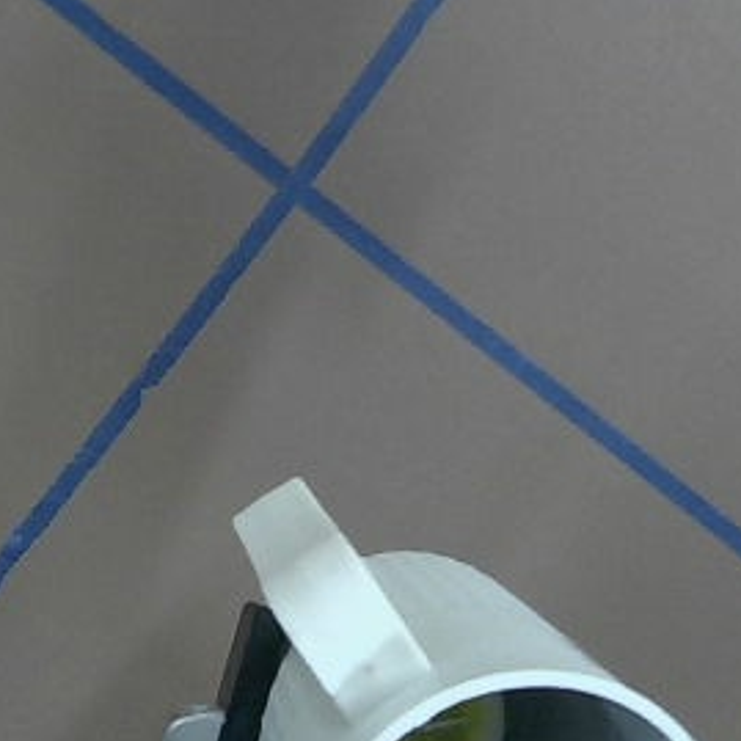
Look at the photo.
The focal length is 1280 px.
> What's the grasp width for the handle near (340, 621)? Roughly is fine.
About 2 cm
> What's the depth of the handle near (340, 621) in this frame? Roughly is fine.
About 25 cm
